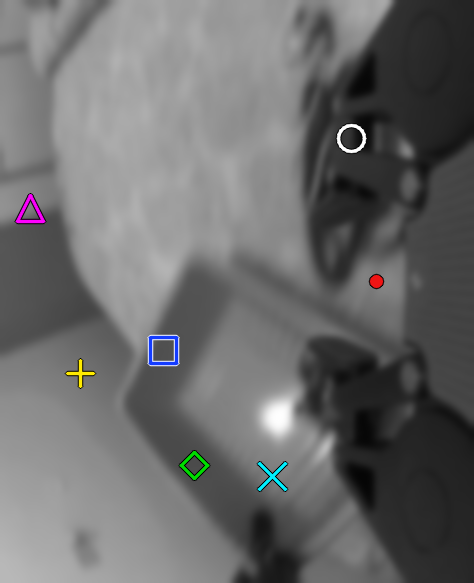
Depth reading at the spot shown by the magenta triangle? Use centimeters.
168.9 centimetres

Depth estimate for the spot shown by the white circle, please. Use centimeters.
7.9 centimetres

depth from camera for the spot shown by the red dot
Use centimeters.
20.4 centimetres

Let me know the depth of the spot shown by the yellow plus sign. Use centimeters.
179.3 centimetres

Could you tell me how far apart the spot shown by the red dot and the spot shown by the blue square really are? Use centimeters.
22.7 centimetres

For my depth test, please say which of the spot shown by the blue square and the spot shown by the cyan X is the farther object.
the spot shown by the blue square

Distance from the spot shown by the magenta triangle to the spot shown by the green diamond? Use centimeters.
200.4 centimetres

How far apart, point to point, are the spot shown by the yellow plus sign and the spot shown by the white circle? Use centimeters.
205.4 centimetres

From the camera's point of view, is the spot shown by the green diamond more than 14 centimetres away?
yes

